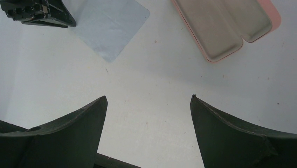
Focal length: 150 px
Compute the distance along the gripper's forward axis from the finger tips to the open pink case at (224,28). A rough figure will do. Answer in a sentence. The along-axis distance from the fingertips to the open pink case at (224,28) works out to 18 cm.
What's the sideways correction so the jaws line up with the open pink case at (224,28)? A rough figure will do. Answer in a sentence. Relative to the jaws, the side-to-side position of the open pink case at (224,28) is 14 cm to the right.
